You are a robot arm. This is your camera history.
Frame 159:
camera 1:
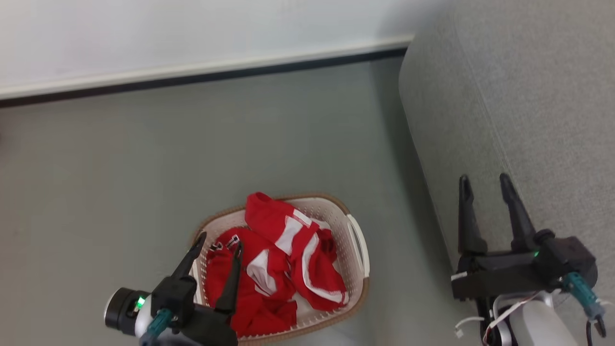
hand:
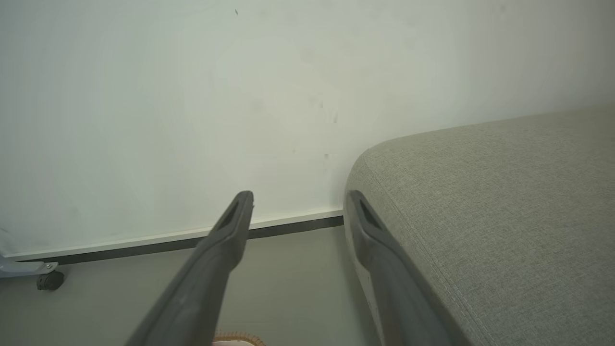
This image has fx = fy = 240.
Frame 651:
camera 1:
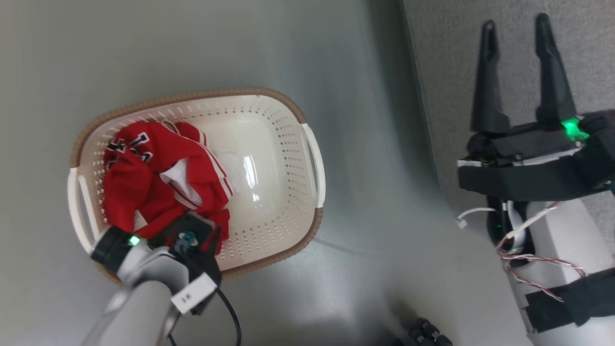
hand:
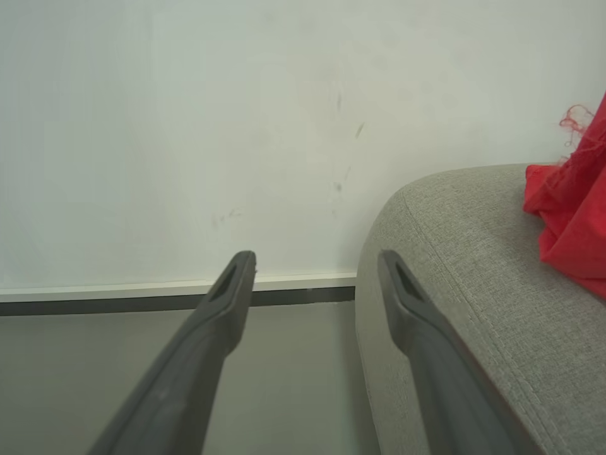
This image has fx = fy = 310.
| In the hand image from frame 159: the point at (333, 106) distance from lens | 55 cm |
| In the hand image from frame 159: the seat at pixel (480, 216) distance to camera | 25 cm |
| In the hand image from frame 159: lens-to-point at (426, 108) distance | 57 cm |
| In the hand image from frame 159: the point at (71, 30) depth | 43 cm |
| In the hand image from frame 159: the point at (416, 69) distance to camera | 52 cm |
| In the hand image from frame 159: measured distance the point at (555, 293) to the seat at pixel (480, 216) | 9 cm |
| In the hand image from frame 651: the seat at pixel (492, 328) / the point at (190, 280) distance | 54 cm |
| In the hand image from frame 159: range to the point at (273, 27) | 46 cm |
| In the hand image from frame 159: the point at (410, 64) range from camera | 51 cm |
